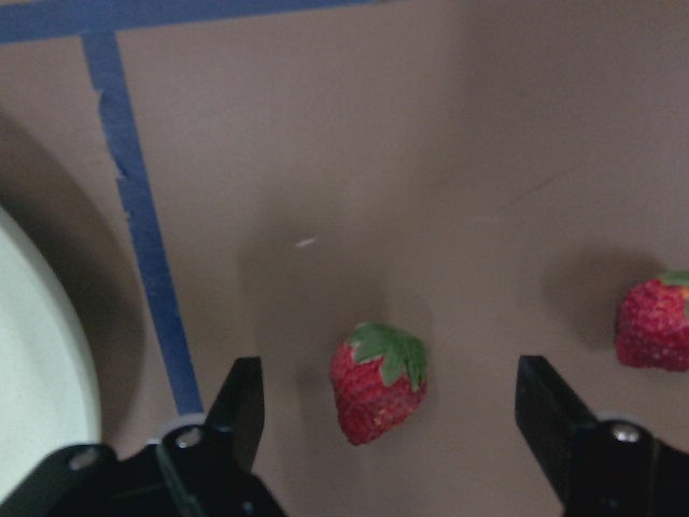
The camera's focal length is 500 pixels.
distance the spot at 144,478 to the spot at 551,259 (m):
0.135
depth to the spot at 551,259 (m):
0.169
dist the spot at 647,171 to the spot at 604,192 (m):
0.014
